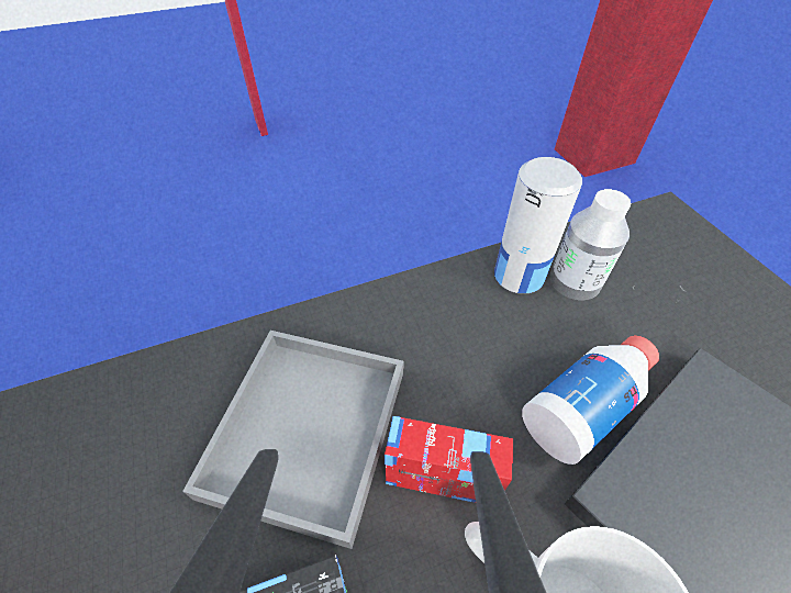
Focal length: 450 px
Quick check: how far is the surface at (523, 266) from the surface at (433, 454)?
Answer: 21.5 centimeters
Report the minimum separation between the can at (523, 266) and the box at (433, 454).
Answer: 18.4 centimeters
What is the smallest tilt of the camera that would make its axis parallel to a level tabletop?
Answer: 51 degrees
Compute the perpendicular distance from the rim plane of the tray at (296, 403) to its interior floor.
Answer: 1.7 centimeters
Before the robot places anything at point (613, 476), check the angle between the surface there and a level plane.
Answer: 0 degrees
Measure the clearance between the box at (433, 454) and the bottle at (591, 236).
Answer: 20.2 centimeters
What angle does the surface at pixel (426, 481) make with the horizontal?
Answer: 90 degrees
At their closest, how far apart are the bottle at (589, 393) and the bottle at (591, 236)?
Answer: 6.8 centimeters
